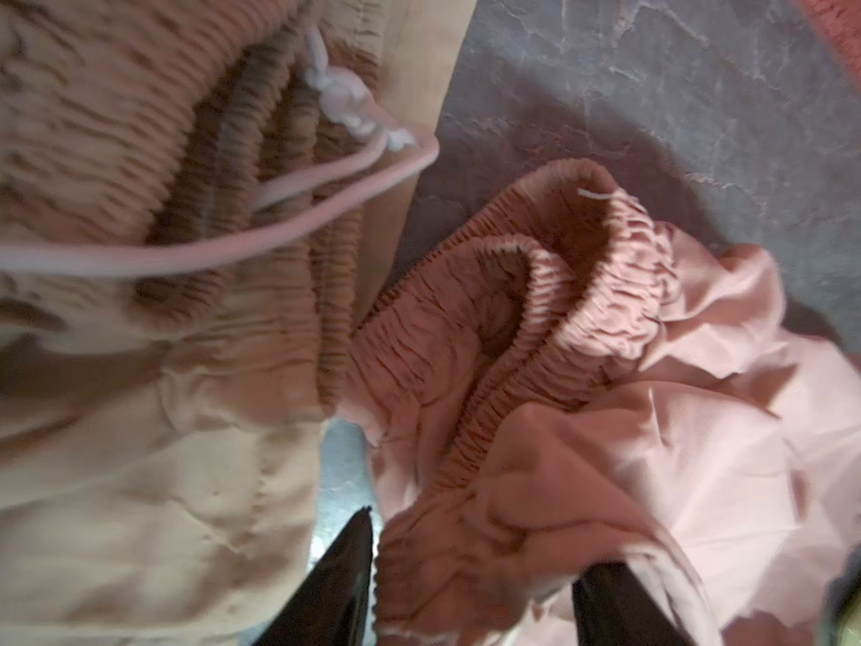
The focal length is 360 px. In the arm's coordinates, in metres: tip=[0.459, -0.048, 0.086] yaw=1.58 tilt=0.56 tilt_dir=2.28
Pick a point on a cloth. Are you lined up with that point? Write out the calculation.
Cloth: pixel (148, 398)
Where the gripper would land: (410, 450)
Error right in the image ≈ -0.072 m
Error up in the image ≈ 0.033 m
Image right, in the arm's axes = (cos(yaw), sin(yaw)) = (cos(1.58), sin(1.58)) = (-0.009, 1.000)
Image up, in the arm's axes = (-sin(yaw), cos(yaw)) = (-1.000, -0.009)
Move = error right × image right + error up × image up = -0.072 × (-0.009, 1.000) + 0.033 × (-1.000, -0.009) = (-0.032, -0.072) m
New position = tip + move = (0.459, -0.048) + (-0.032, -0.072) = (0.427, -0.120) m
Length of the move = √((-0.032)² + (-0.072)²) = 0.079 m
Lined up (within 0.02 m)? 0.079 ≥ 0.02, so no
